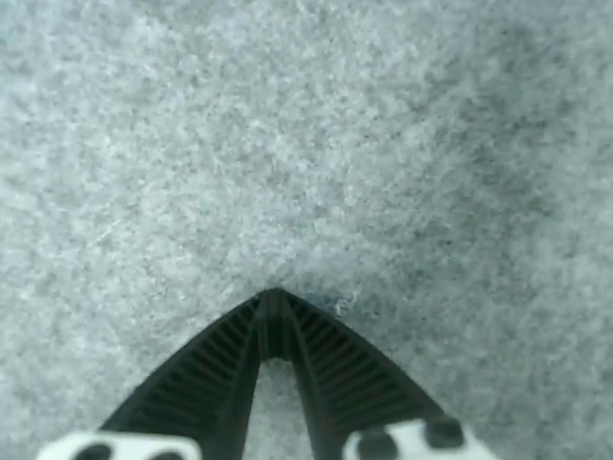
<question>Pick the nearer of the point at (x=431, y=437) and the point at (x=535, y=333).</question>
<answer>Pretty sure it's the point at (x=431, y=437).</answer>
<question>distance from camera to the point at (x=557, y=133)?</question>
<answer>It's roughly 13.3 cm from the lens.</answer>
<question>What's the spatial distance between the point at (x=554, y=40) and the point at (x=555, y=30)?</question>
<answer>roughly 0.3 cm</answer>
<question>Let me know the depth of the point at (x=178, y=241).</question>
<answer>Close to 13.6 cm.</answer>
